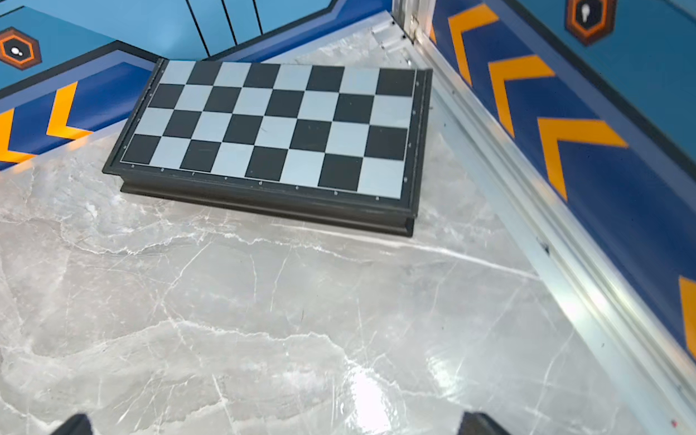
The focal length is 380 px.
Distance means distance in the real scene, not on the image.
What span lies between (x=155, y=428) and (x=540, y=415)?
291 mm

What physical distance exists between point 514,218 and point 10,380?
483mm

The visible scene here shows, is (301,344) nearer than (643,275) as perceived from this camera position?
Yes

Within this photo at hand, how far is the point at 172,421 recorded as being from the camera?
287 mm

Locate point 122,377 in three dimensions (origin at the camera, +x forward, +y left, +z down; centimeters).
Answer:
(30.1, 20.0, 13.3)

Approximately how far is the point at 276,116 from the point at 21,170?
1.115 feet

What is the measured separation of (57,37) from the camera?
1.163ft

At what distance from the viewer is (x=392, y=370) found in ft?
1.01

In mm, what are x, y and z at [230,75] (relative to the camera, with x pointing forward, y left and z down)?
(407, 134, -149)

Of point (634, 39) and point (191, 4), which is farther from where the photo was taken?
point (191, 4)

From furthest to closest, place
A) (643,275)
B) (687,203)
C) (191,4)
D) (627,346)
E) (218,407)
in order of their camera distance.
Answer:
(191,4)
(643,275)
(627,346)
(687,203)
(218,407)

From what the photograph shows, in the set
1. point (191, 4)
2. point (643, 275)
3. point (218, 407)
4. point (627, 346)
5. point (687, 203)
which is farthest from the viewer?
point (191, 4)

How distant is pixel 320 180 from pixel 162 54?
0.873 ft

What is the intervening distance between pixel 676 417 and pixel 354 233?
0.847 feet

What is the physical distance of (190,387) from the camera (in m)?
0.30

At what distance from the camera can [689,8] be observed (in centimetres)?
27.0

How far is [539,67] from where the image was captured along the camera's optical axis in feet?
1.28

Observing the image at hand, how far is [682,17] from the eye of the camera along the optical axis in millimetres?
276

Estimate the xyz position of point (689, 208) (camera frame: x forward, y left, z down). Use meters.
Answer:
(0.312, -0.233, -0.005)

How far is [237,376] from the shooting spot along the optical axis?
30.3cm

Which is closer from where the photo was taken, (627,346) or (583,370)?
(583,370)

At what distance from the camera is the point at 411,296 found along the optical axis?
0.33 metres

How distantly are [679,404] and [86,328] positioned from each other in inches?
19.20
